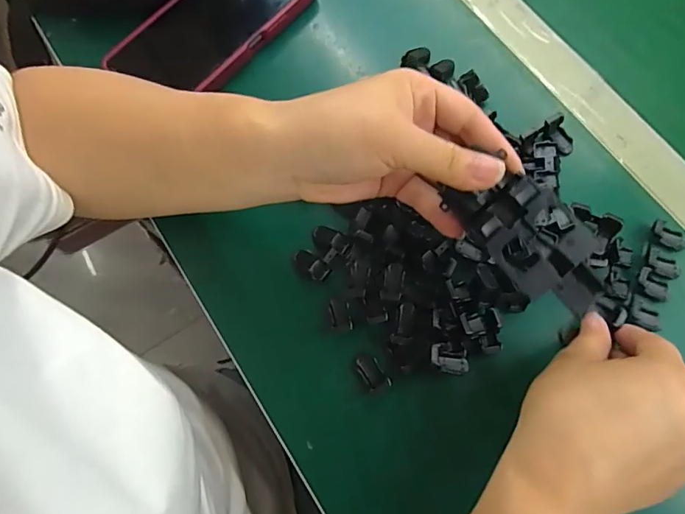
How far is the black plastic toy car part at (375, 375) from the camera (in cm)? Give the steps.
Opposite edges: (359, 354), (380, 388)
True size ≈ 2.6 cm
Apparent size = sqrt((380 - 359)^2 + (388 - 354)^2) = 40 px
Focal length ≈ 470 px
Distance from the camera = focal length * true size / apparent size = 470 * 2.6 / 40 = 30.6 cm
